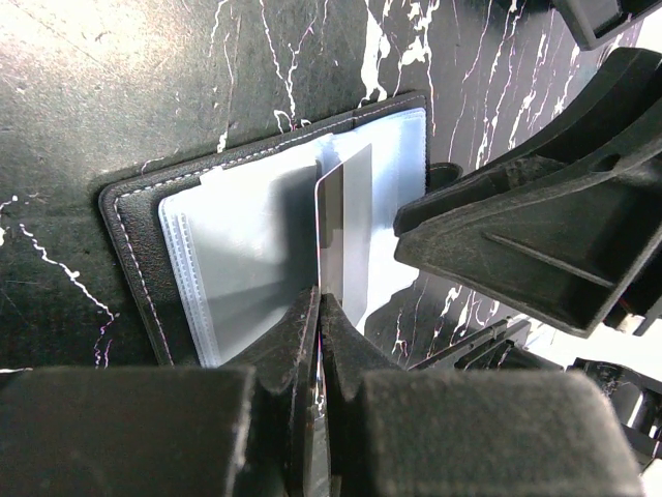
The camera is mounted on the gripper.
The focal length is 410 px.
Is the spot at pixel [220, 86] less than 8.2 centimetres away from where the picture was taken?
No.
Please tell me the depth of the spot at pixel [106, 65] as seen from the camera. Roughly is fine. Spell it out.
Ten centimetres.
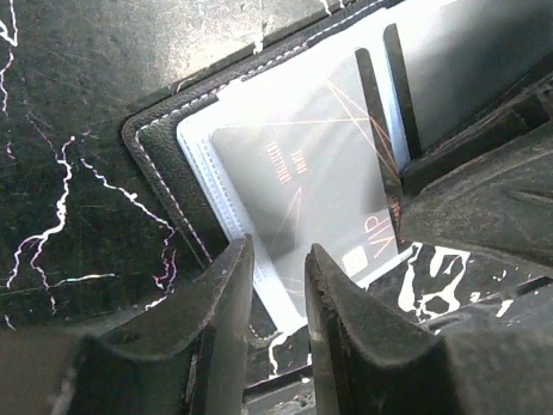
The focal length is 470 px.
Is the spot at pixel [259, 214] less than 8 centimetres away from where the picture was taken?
No.
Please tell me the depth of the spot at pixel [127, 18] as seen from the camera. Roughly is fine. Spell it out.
Twelve centimetres.
